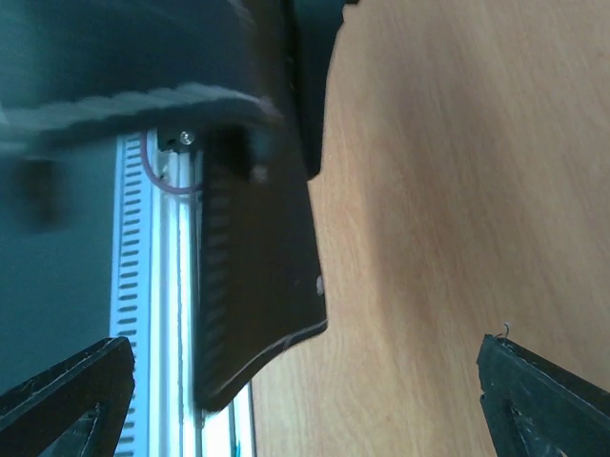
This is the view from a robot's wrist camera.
Prompt: Figure out the depth difference between the surface at column 167, row 269 and the closer surface at column 472, row 345
Tell me briefly.
Response: Something like 2.4 inches.

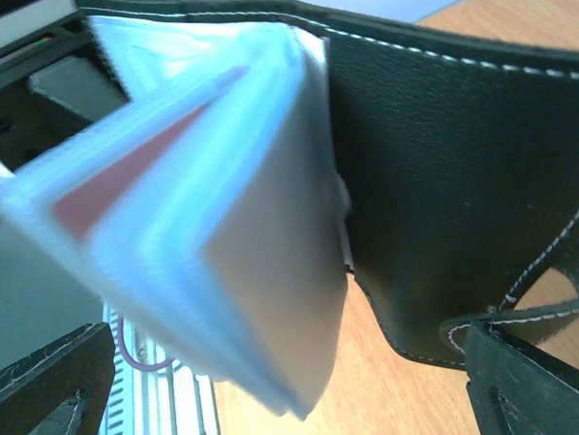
Prompt: Figure out the depth difference between the surface at column 12, row 266 and the closer surface at column 166, row 94
Tell me briefly.
Response: Something like 20.7 inches.

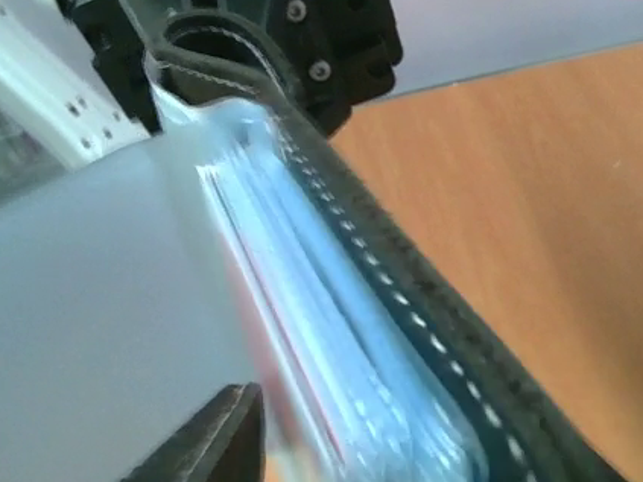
Prompt: Figure out the depth difference between the surface at column 433, row 224 and the closer surface at column 321, row 221
Tell me briefly.
Response: Something like 20.3 inches.

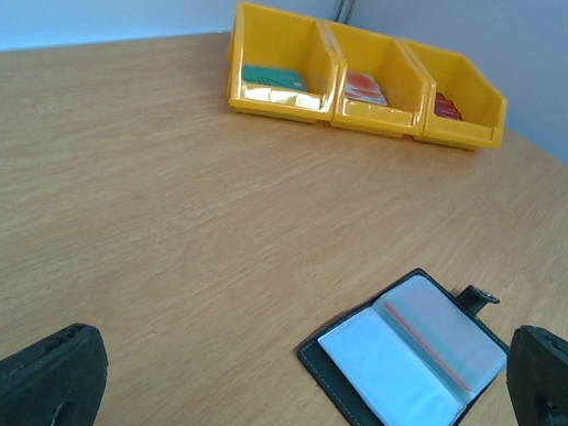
Prompt: Figure out the depth difference between the surface at column 285, row 104 and the closer surface at column 221, row 345
Tell me briefly.
Response: Something like 7.6 inches.

